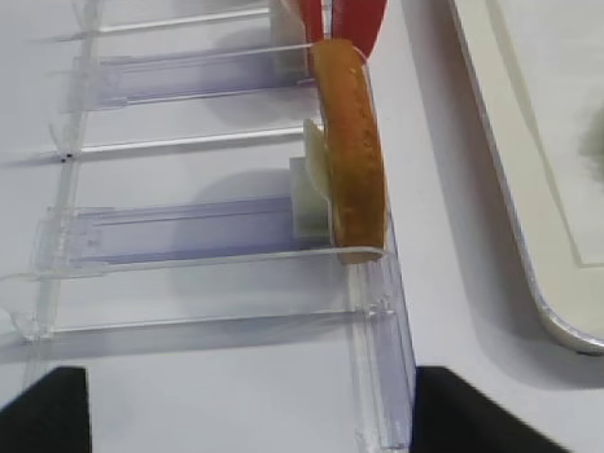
The separation between the fingertips and the tray at (600, 307) measures 24.3 cm.
